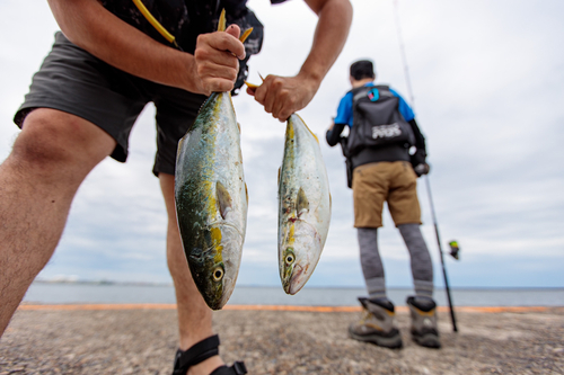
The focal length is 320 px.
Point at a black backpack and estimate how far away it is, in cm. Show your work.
Position in the image: (377, 121)
Edge pixels: (368, 87), (384, 145)
Size in pixels = sqrt((384 - 368)**2 + (145 - 87)**2) = 60 px
Real size ~ 37.2 cm
Depth = focal length * real size / size in pixels = 320 * 37.2 / 60 = 198.4 cm
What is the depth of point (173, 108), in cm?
128.6
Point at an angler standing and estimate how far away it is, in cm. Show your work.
Position in the image: (394, 188)
Edge pixels: (367, 60), (401, 346)
Size in pixels = sqrt((401 - 367)**2 + (346 - 60)**2) = 288 px
Real size ~ 171.0 cm
Depth = focal length * real size / size in pixels = 320 * 171.0 / 288 = 190.0 cm
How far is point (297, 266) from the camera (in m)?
0.87
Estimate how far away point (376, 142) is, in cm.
194.0
